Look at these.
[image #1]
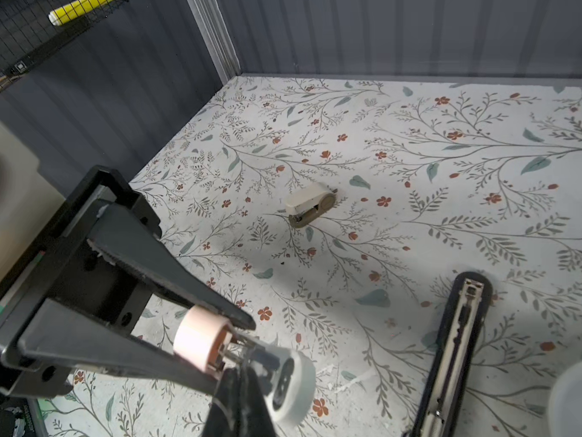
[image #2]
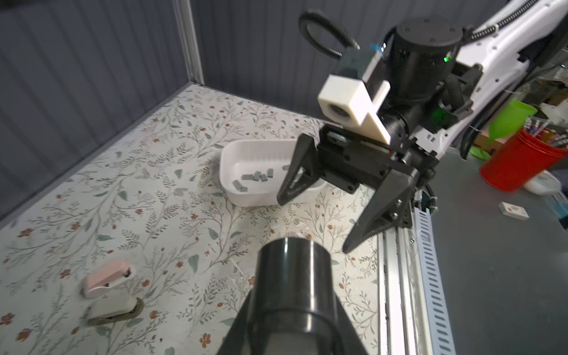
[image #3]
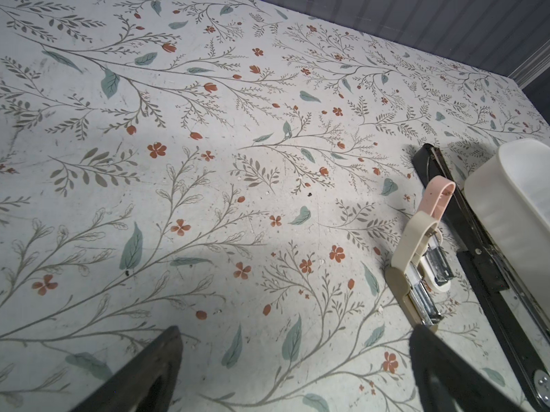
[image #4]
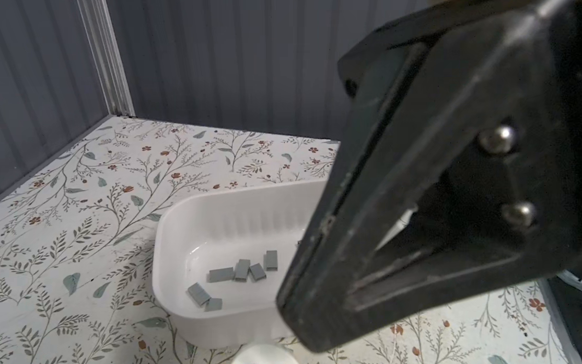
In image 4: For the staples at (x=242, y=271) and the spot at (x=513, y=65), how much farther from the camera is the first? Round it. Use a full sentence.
Along the depth axis, the staples at (x=242, y=271) lie beyond the spot at (x=513, y=65) by 31 centimeters.
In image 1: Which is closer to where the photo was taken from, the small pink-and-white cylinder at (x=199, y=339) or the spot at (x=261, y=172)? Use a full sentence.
Checking the small pink-and-white cylinder at (x=199, y=339) against the spot at (x=261, y=172), the one with less depth is the small pink-and-white cylinder at (x=199, y=339).
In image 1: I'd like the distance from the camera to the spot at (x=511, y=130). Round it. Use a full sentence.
The spot at (x=511, y=130) has a depth from the camera of 41 centimeters.
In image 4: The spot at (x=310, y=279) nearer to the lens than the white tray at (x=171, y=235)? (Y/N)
Y.
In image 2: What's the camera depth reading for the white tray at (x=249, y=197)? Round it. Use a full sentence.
The depth of the white tray at (x=249, y=197) is 44 centimeters.
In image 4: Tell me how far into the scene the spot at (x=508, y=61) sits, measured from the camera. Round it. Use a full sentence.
The spot at (x=508, y=61) has a depth from the camera of 8 centimeters.
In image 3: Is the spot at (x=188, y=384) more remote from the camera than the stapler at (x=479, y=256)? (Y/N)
N.
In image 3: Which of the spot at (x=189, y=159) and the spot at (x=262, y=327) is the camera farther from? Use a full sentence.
Checking the spot at (x=189, y=159) against the spot at (x=262, y=327), the farther from the camera turns out to be the spot at (x=189, y=159).
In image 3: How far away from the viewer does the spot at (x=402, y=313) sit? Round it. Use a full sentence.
Relative to the camera, the spot at (x=402, y=313) sits at a depth of 21 centimeters.
